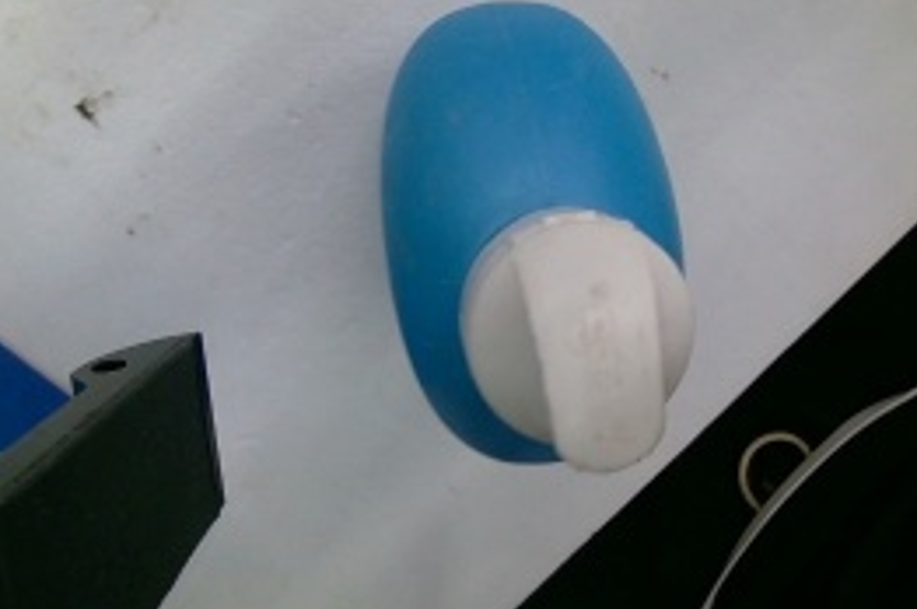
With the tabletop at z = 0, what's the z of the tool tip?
The tips are 18.6 cm up.
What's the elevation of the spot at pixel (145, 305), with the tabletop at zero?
Its height is 0.0 cm.
